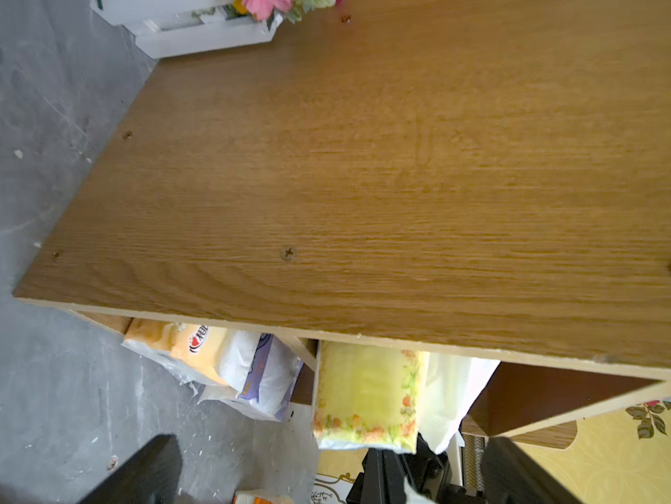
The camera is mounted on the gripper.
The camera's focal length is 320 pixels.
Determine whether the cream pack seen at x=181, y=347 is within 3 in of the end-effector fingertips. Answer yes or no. no
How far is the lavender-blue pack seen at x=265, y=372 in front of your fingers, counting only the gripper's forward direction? about 18.1 cm
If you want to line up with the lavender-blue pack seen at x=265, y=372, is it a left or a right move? left
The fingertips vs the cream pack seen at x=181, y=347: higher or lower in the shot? lower
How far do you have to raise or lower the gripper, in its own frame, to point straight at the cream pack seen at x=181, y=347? 6.1 cm down
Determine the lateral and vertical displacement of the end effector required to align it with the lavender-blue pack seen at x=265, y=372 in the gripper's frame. 5.9 cm to the left / 14.0 cm down
